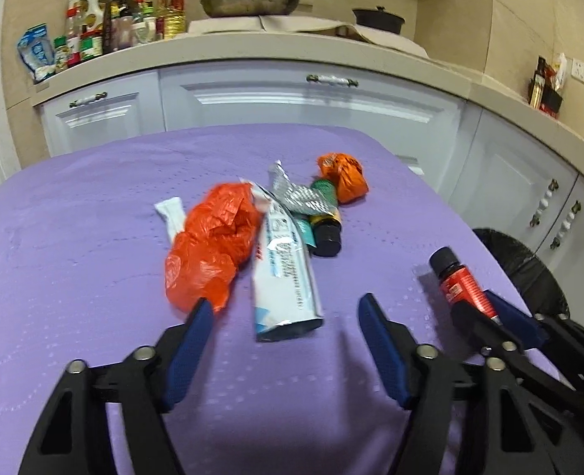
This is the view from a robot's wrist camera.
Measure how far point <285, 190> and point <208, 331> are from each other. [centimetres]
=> 13.1
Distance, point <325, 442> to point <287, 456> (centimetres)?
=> 2.0
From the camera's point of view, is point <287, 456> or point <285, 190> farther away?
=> point <285, 190>
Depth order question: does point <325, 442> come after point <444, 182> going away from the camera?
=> No
